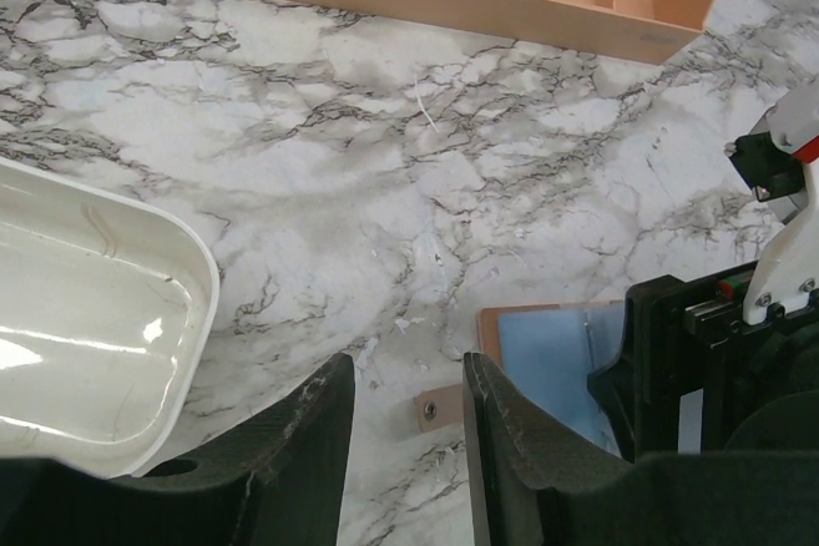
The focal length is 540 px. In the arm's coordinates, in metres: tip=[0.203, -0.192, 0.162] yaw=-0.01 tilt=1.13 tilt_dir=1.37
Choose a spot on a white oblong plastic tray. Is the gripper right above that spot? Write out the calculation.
White oblong plastic tray: pixel (64, 278)
Going straight down, the gripper lands at: (316, 392)
Offset right in the picture ≈ -0.120 m
Offset up in the picture ≈ 0.051 m
Picture right, in the arm's axes = (cos(yaw), sin(yaw)) = (cos(-0.01), sin(-0.01)) = (1.000, -0.010)
Picture up, in the arm's axes = (-sin(yaw), cos(yaw)) = (0.010, 1.000)
Move = offset right × picture right + offset up × picture up = -0.120 × (1.000, -0.010) + 0.051 × (0.010, 1.000) = (-0.119, 0.052) m
Target = tip + move = (0.203, -0.192) + (-0.119, 0.052) = (0.084, -0.140) m
Distance to move = √((-0.119)² + 0.052²) = 0.130 m
Lined up (within 0.02 m)? 0.130 ≥ 0.02, so no
